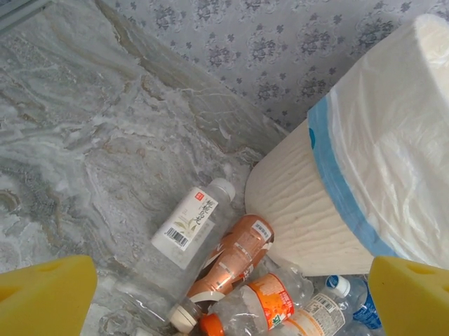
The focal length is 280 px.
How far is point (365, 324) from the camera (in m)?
0.411
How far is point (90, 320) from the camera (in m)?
0.285
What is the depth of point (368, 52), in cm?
28.6
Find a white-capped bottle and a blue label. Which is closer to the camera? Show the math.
White-capped bottle: pixel (159, 281), depth ≈ 33.4 cm
Blue label: pixel (367, 315), depth ≈ 40.3 cm
Depths: 33.4 < 40.3
Closer to the camera: white-capped bottle
